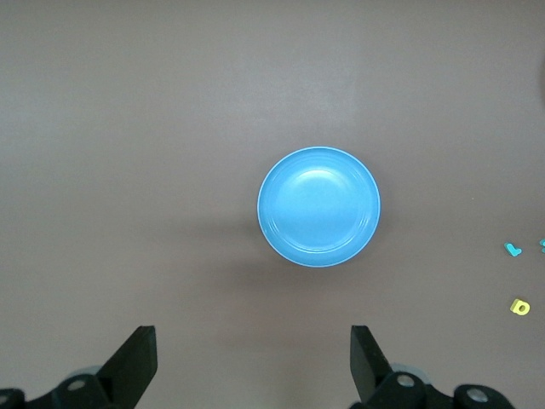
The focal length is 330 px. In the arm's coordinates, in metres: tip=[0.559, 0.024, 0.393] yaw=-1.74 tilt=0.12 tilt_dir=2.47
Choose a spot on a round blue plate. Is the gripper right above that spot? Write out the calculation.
Round blue plate: at (318, 200)
Where the gripper would land: (282, 200)
Error right in the image: about 0.060 m
Error up in the image: about -0.001 m
Image right, in the arm's axes = (cos(yaw), sin(yaw)) = (cos(-1.74), sin(-1.74)) = (-0.168, -0.986)
Image up, in the arm's axes = (-sin(yaw), cos(yaw)) = (0.986, -0.168)
Move = error right * image right + error up * image up = 0.060 * (-0.168, -0.986) + (-0.001) * (0.986, -0.168) = (-0.011, -0.059) m
Target = tip + move = (0.559, 0.024) + (-0.011, -0.059) = (0.548, -0.035) m
Length of the move = sqrt((-0.011)^2 + (-0.059)^2) = 0.060 m
Lined up (within 0.02 m)? 0.060 >= 0.02, so no
